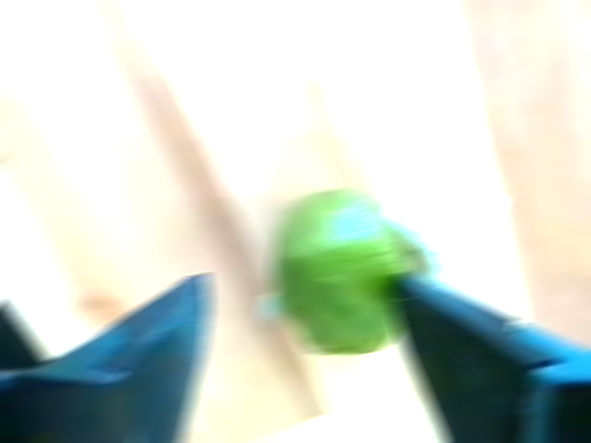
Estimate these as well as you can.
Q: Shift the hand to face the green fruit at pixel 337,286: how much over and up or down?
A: Shift 0.7 centimeters right and 0.1 centimeters up.
